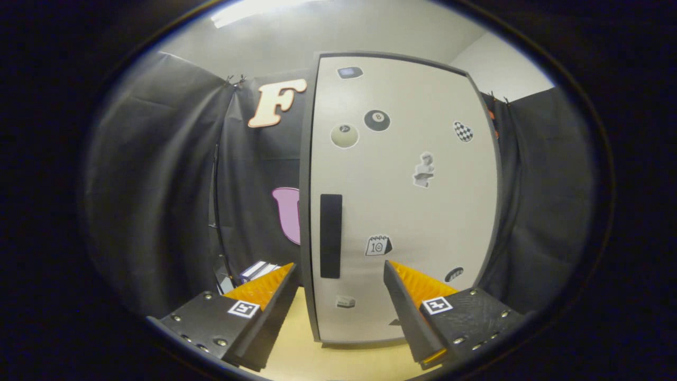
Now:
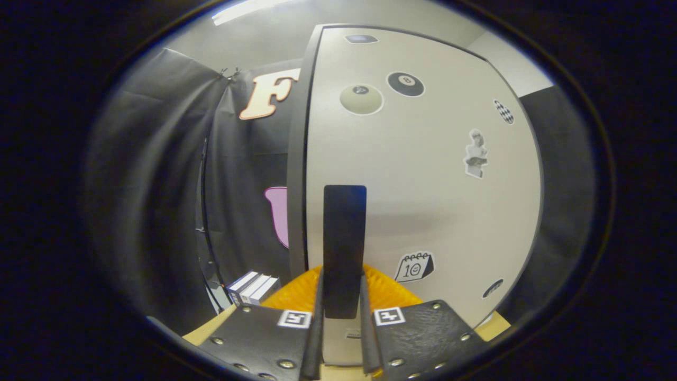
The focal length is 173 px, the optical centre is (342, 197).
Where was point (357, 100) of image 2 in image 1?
[342, 137]
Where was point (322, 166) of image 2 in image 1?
[319, 185]
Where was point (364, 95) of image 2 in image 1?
[346, 133]
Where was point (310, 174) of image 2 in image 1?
[312, 186]
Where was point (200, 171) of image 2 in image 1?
[212, 173]
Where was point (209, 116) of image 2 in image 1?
[219, 122]
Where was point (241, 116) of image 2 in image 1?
[249, 124]
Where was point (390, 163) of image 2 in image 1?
[360, 180]
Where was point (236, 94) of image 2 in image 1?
[243, 102]
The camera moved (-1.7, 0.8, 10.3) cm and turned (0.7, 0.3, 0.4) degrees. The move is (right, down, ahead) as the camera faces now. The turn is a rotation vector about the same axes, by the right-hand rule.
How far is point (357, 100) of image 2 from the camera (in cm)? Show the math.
In image 1: (342, 137)
Lens distortion: too large to triangulate
Depth ~ 14.5 cm
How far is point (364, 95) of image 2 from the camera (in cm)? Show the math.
In image 1: (346, 133)
Lens distortion: too large to triangulate
Depth ~ 14.4 cm
